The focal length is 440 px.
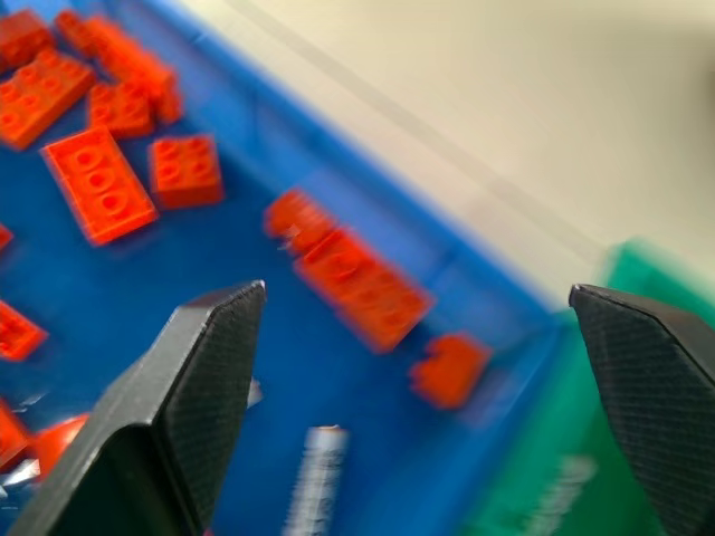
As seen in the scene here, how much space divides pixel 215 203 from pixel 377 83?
147 millimetres

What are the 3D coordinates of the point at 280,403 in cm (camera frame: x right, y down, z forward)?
(-3.0, 5.8, 18.7)

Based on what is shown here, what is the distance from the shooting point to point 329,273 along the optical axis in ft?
0.670

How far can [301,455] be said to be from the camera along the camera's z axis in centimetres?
17.9

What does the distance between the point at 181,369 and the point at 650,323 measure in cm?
7.5

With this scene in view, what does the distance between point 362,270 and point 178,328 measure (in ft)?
0.461

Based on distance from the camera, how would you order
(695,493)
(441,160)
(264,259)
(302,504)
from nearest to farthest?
1. (695,493)
2. (302,504)
3. (264,259)
4. (441,160)

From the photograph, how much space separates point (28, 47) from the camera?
248 mm

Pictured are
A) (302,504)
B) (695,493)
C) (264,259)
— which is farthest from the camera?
(264,259)

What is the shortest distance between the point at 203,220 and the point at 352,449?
0.431 ft

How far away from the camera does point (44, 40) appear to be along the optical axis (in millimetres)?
252

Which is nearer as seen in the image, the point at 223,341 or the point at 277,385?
the point at 223,341

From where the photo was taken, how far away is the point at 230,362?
7.9 centimetres

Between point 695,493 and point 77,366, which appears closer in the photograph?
point 695,493

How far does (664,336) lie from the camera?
0.069m

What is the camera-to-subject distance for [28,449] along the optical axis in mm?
164

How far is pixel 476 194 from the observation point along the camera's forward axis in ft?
0.880

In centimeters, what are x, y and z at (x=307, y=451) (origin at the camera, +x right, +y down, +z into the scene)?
(-1.8, 7.6, 18.0)

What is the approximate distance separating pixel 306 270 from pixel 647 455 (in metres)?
0.153

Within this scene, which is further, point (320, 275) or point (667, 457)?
point (320, 275)

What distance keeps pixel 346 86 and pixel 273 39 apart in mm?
61

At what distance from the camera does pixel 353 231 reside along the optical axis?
0.773 feet

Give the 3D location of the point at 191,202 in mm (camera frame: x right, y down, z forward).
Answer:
(-82, -33, 224)
